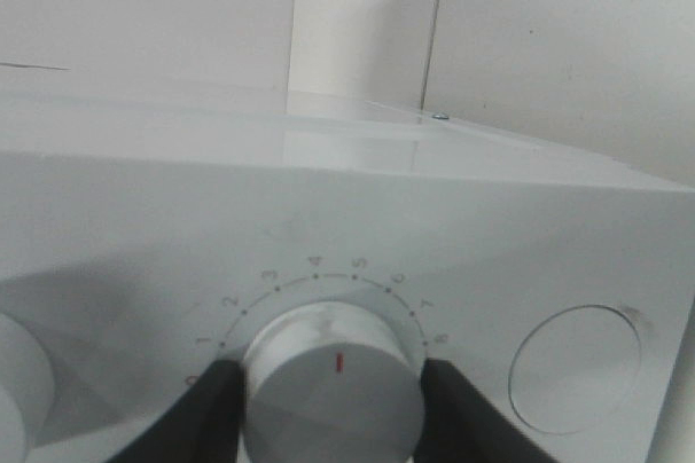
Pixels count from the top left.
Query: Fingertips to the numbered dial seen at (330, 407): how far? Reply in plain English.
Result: The gap is 0.5 in.
